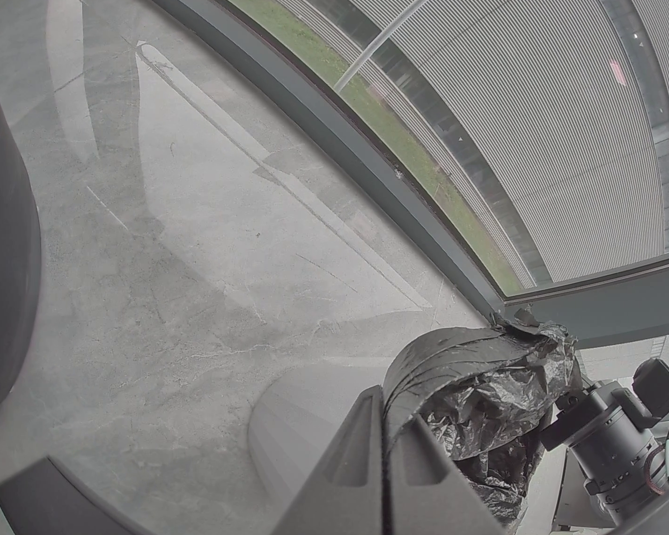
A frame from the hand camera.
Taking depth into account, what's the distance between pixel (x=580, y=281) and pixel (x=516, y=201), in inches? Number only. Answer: 12.9
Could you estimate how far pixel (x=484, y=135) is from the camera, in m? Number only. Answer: 0.339
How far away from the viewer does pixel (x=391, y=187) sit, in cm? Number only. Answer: 44.3
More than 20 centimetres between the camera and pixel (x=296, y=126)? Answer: Yes
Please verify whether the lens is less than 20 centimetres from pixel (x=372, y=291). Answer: No
